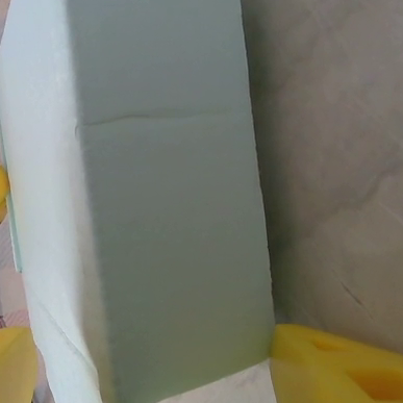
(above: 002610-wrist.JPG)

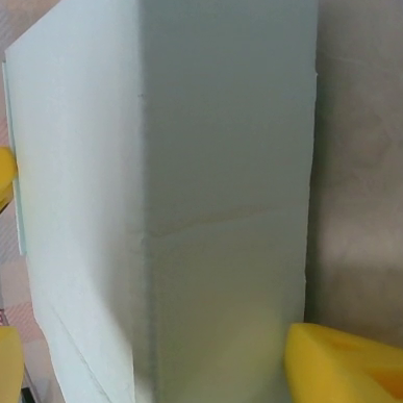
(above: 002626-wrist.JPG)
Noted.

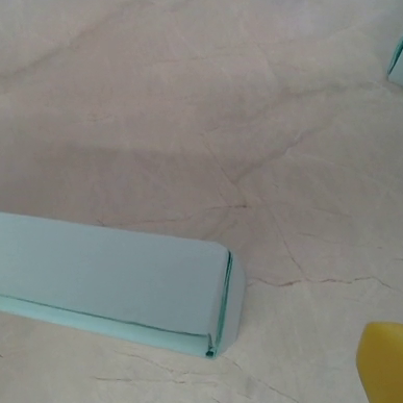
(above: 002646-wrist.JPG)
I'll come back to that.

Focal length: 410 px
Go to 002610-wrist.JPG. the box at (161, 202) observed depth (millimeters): 82
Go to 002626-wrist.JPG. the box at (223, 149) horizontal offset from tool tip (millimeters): right 13
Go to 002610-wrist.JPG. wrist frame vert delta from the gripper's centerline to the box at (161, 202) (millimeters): up 34
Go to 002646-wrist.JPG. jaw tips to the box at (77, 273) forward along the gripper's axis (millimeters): 68
